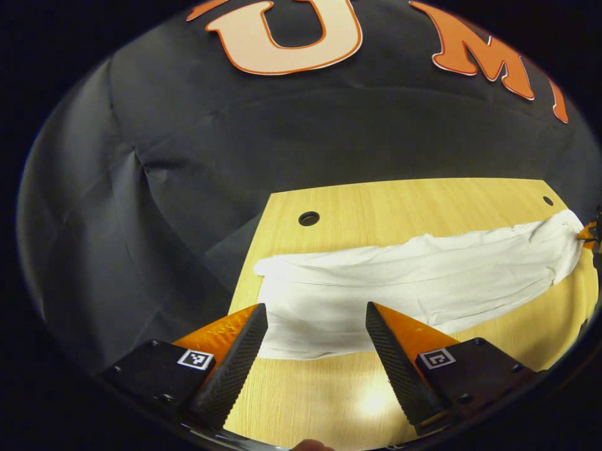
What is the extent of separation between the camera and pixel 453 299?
24.4 centimetres

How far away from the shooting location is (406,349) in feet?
0.241

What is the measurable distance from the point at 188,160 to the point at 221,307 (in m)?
0.587

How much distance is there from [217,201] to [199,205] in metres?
0.061

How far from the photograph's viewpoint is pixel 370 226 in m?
0.443

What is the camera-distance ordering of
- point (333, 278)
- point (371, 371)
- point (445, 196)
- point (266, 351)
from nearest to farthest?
point (371, 371) → point (266, 351) → point (333, 278) → point (445, 196)

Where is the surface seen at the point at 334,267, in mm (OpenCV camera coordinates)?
(65, 93, 380)

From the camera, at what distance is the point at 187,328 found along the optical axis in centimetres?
54.1

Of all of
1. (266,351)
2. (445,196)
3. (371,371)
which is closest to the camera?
(371,371)

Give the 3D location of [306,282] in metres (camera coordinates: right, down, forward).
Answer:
(0.009, 0.123, 0.369)

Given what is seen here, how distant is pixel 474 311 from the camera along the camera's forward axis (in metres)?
0.207

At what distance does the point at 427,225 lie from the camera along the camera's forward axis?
1.288ft

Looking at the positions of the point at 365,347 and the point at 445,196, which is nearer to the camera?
the point at 365,347

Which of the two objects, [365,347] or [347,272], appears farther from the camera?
[347,272]

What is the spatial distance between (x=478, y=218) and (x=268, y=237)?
0.551m

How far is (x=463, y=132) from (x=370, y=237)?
0.409m

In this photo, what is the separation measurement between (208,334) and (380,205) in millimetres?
490

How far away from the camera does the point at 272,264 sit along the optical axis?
1.400ft

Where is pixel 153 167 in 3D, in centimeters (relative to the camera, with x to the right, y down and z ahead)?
(-41.1, -18.3, 42.5)

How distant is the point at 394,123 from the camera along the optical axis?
14.95 inches

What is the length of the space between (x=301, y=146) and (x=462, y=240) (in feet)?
1.528

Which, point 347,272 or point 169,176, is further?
point 169,176

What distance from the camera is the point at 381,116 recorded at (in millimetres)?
373
